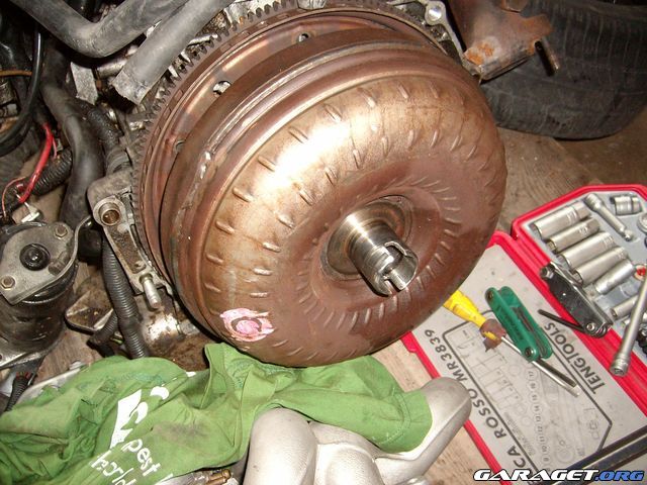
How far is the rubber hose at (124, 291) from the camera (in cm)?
59.5
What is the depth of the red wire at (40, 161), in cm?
56.0
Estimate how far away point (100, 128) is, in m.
0.520
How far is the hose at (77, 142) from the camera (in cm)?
55.5
